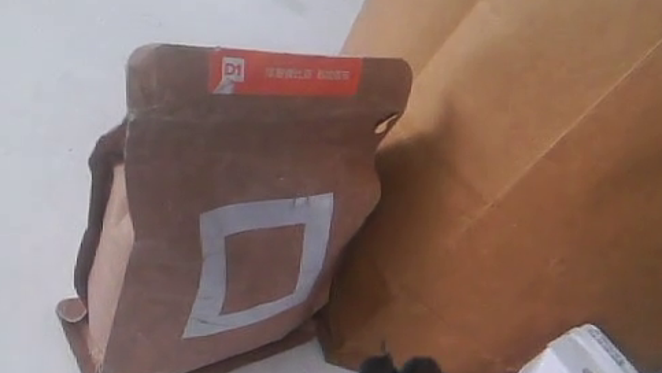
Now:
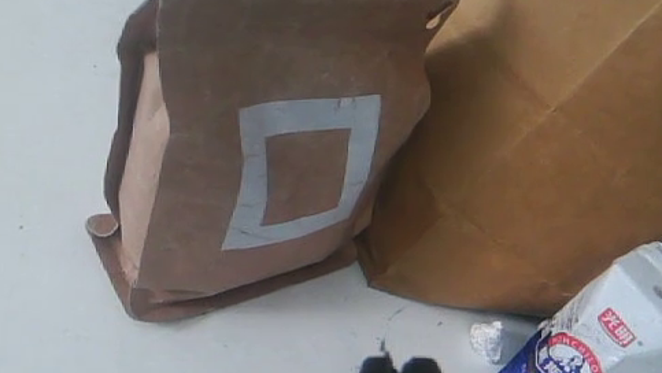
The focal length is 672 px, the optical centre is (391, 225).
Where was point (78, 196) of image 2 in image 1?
[48, 280]
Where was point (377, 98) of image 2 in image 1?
[330, 195]
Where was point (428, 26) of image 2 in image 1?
[377, 131]
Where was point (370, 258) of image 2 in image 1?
[328, 334]
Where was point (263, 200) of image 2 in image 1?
[222, 292]
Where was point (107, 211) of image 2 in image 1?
[77, 297]
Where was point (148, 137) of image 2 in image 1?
[115, 240]
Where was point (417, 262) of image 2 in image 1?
[371, 339]
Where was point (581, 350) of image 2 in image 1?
out of view
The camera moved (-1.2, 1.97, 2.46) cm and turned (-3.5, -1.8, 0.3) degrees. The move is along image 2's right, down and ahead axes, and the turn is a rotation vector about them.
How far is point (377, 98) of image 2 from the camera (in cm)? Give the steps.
In image 1: (330, 195)
Lens distortion: small
Corrected for the turn = (330, 195) rotated by (3.5, 1.8, -0.3) degrees = (351, 154)
Shift in y = 154 - 98 = 56 px
Pixels from centre = 154 - 225 = -71 px
Depth = (focal length * move down - pixels from centre * move ahead) / shift = (672 * 1.97 - (-71) * 2.46) / 56 = (1323.84 - (-174.66)) / 56 = 1498.5 / 56 = 26.8 cm
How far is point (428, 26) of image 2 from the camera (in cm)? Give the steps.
In image 1: (377, 131)
Lens distortion: small
Corrected for the turn = (377, 131) rotated by (3.5, 1.8, -0.3) degrees = (397, 89)
Shift in y = 89 - 26 = 63 px
Pixels from centre = 89 - 225 = -136 px
Depth = (focal length * move down - pixels from centre * move ahead) / shift = (672 * 1.97 - (-136) * 2.46) / 63 = (1323.84 - (-334.56)) / 63 = 1658.4 / 63 = 26.3 cm
